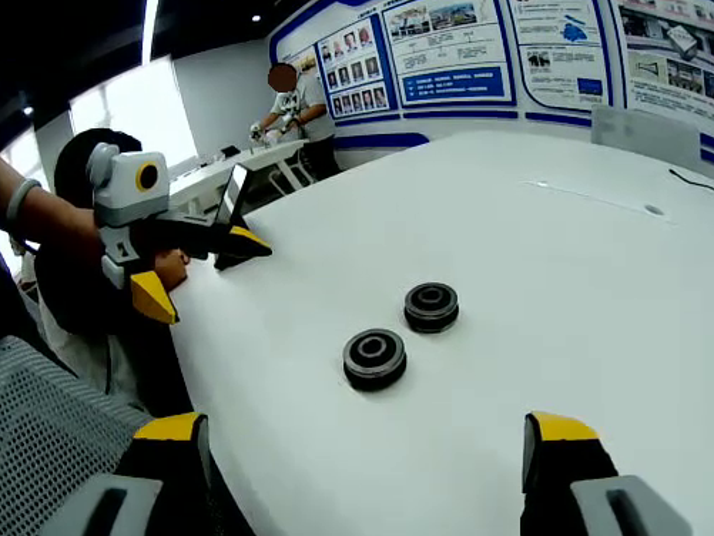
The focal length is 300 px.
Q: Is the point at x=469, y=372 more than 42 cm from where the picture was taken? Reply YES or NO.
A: NO.
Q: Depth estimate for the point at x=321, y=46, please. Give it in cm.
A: Roughly 281.7 cm.
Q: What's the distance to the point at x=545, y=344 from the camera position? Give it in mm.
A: Roughly 182 mm.
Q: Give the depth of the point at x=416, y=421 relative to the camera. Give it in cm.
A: Roughly 16.1 cm.
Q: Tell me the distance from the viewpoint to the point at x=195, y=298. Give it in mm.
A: Roughly 349 mm.
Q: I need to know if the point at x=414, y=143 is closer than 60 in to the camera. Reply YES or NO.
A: NO.
